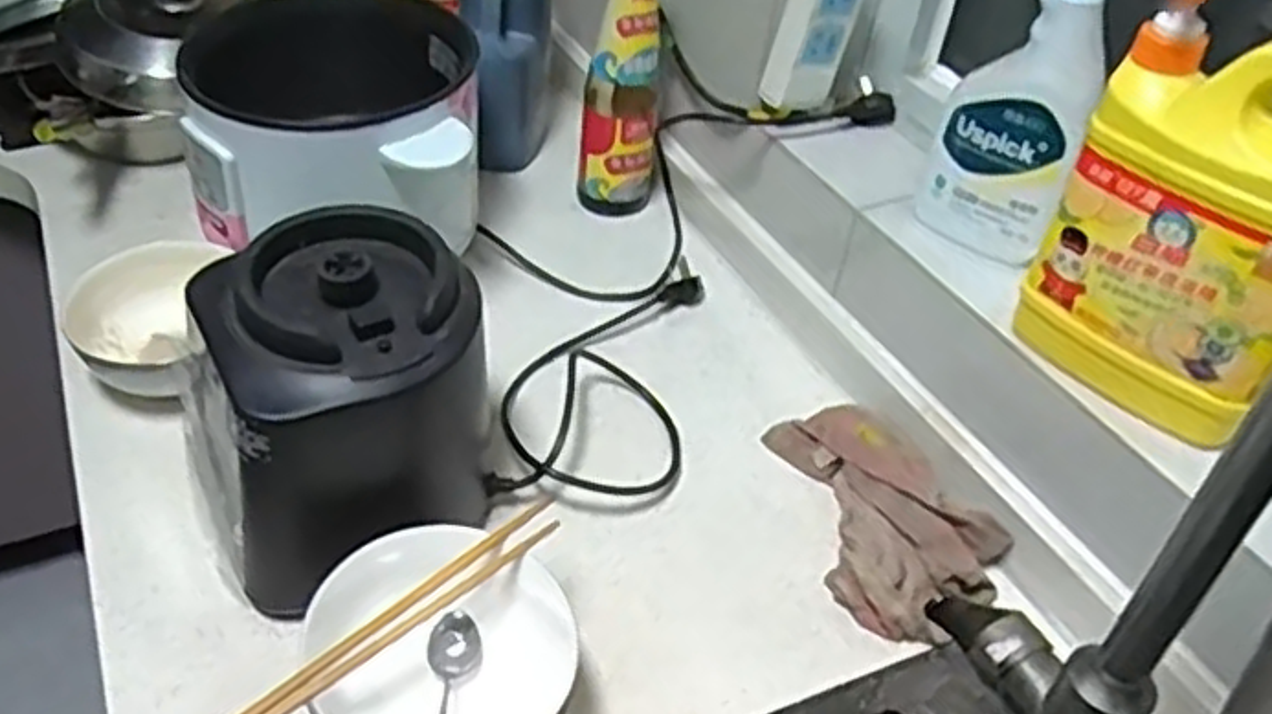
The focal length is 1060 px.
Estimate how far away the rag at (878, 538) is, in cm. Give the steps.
Opposite edges: (796, 419), (981, 603)
True size ≈ 18.0 cm
Apparent size = √((981 − 796)² + (603 − 419)²) = 261 px
Depth = focal length × true size / apparent size = 1060 × 18.0 / 261 = 73.1 cm
